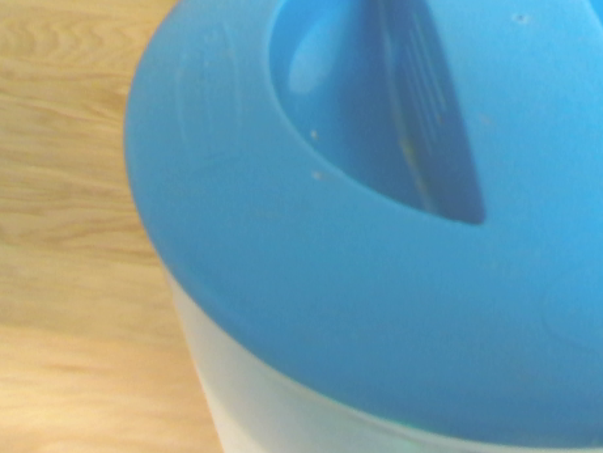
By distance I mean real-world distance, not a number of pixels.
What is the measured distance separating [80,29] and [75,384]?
26.3 cm

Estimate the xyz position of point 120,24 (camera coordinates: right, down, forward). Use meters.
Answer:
(-0.126, -0.141, 0.568)

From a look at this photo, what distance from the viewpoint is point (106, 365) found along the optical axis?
43.2cm

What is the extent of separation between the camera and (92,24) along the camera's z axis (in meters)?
0.568

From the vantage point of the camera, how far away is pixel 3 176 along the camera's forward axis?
0.500 metres

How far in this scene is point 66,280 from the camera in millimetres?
460

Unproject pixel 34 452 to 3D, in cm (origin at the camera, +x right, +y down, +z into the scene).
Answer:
(-13.4, 11.4, 40.7)

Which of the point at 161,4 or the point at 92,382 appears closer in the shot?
the point at 92,382

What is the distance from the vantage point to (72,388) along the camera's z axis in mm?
425

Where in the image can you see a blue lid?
(434,199)

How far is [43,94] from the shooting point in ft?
1.752

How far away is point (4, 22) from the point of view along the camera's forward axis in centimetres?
56.8

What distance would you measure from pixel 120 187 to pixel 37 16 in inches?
6.39

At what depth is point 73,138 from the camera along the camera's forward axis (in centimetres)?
51.6

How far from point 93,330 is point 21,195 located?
10.7 centimetres

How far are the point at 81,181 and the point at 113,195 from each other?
0.076ft
